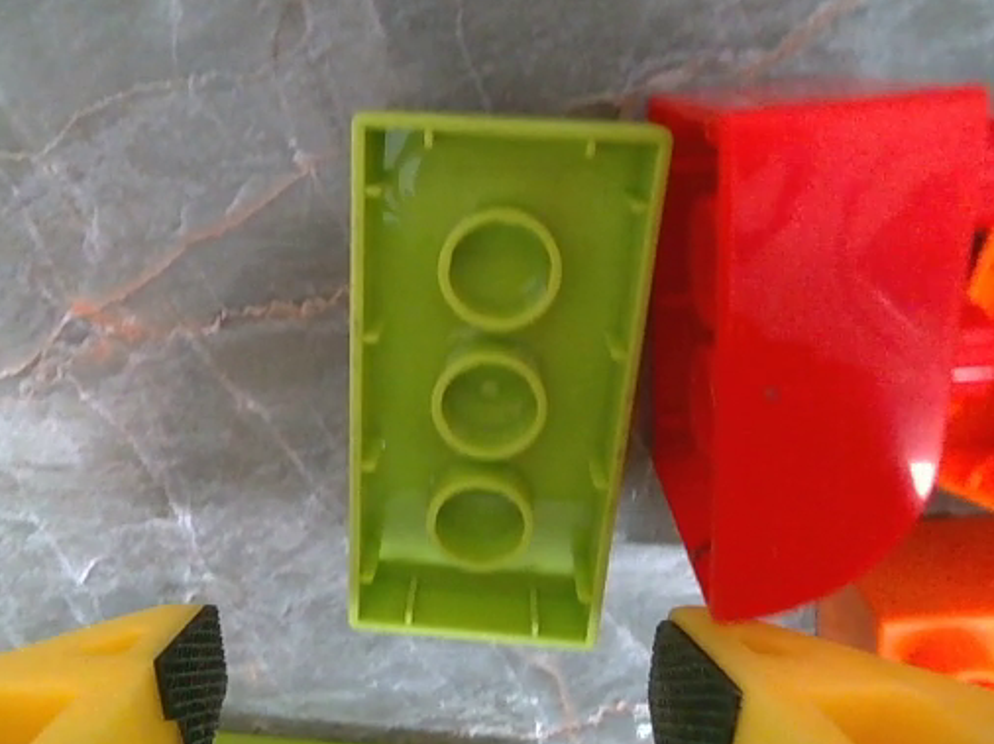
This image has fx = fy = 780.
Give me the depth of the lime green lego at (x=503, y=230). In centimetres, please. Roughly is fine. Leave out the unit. 8
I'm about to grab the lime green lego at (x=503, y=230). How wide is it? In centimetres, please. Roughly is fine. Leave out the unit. 3
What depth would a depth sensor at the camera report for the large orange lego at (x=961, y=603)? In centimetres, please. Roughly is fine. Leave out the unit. 9
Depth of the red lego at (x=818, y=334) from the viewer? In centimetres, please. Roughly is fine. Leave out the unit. 6
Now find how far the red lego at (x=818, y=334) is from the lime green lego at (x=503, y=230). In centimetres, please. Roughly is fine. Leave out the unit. 3
